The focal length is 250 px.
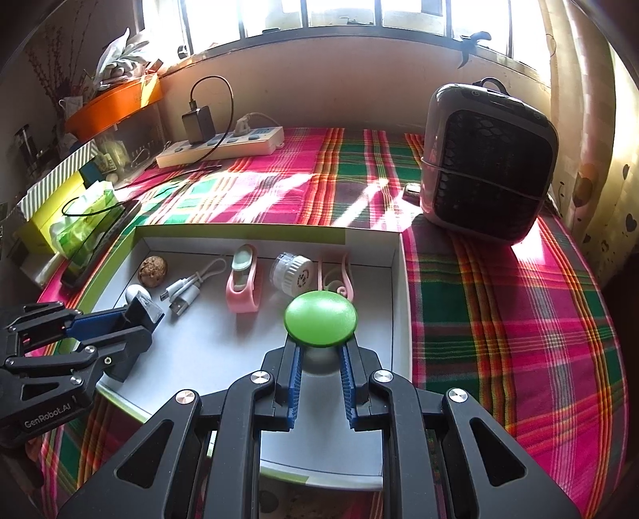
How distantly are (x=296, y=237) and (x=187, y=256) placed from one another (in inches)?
4.29

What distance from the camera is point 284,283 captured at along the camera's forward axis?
0.155 m

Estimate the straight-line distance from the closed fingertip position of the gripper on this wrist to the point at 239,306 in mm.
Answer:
57

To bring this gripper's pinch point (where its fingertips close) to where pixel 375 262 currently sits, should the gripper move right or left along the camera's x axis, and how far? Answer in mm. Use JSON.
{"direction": "right", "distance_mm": 41}

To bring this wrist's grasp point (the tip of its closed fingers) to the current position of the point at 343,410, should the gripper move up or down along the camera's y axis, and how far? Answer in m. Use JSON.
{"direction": "down", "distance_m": 0.041}

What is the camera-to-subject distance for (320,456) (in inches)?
3.95

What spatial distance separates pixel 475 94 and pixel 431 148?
0.061m

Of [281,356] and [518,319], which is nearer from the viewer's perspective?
[281,356]

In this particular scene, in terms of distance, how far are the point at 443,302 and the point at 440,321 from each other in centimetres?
1.6

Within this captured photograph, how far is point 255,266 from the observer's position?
0.165 metres

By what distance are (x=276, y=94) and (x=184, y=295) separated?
452 mm

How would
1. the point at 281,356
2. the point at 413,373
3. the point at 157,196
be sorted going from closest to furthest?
the point at 281,356 < the point at 413,373 < the point at 157,196

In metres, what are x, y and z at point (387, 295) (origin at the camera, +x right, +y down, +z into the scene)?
(0.048, 0.019, 0.162)

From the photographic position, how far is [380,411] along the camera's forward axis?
0.222ft

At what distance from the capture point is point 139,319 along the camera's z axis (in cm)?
13.4

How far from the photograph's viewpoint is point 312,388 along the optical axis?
0.417 feet

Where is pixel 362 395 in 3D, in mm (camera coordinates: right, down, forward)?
(15, 42, 73)

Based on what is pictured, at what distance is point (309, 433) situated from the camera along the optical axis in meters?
0.110

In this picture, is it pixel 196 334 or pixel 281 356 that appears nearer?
pixel 281 356

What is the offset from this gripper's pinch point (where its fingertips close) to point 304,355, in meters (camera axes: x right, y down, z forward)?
(-0.007, 0.003, -0.024)

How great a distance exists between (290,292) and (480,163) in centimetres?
16.9

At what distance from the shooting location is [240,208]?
249 mm

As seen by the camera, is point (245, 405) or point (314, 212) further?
point (314, 212)

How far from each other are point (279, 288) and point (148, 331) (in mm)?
99

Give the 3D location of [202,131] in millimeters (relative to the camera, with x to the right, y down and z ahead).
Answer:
(-203, -242, 351)

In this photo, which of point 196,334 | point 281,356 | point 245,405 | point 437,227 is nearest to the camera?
point 245,405

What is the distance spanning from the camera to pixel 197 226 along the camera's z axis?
7.09 inches
